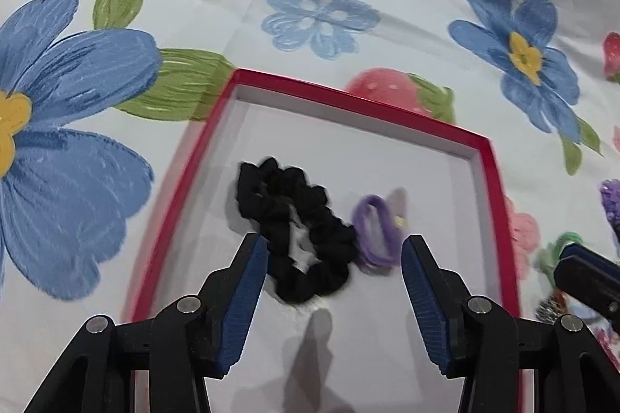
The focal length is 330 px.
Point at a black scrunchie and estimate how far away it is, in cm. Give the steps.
Position in the image: (268, 189)
Opposite edges: (268, 157), (330, 293)
Span in pixels = √((330 - 268)² + (293 - 157)²) = 149 px
Physical span ≈ 8.6 cm
Depth = focal length × physical span / span in pixels = 330 × 8.6 / 149 = 19.0 cm
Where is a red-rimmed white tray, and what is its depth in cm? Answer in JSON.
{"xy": [336, 405], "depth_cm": 13.7}
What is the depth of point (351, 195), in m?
0.22
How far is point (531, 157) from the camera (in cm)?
29.6
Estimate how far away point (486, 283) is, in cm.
20.2
